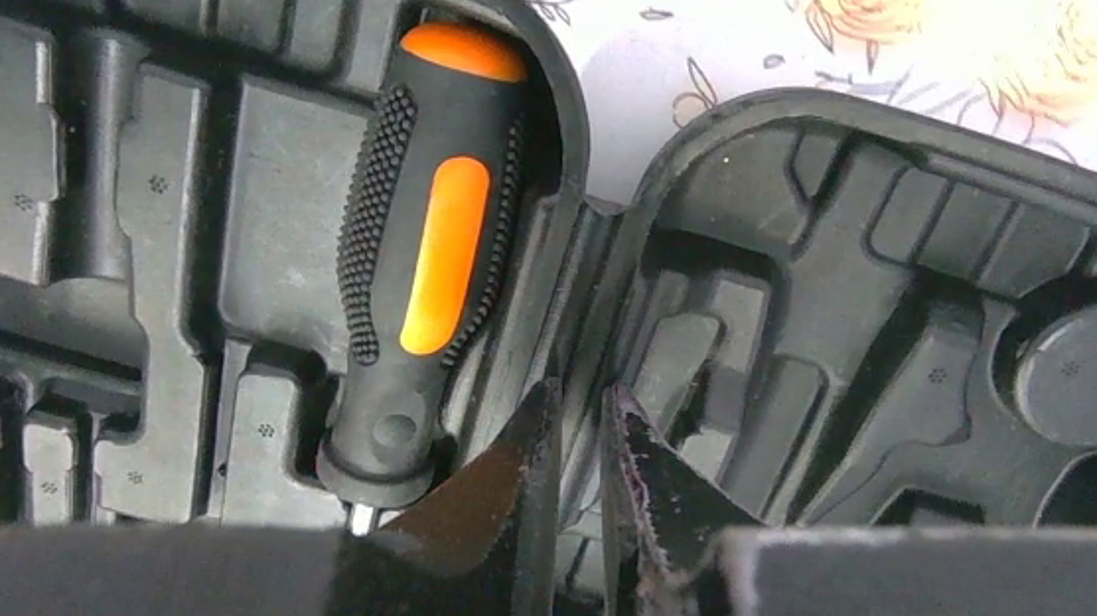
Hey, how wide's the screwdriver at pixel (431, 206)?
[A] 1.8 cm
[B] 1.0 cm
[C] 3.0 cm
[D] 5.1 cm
C
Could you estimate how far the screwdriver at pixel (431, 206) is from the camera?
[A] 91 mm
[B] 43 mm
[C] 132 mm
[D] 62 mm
C
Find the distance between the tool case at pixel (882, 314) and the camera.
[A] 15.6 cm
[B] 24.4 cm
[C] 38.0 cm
A
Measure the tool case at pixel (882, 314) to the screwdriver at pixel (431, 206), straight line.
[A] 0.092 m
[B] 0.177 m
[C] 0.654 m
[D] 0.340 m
A
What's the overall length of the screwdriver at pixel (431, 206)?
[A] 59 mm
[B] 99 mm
B
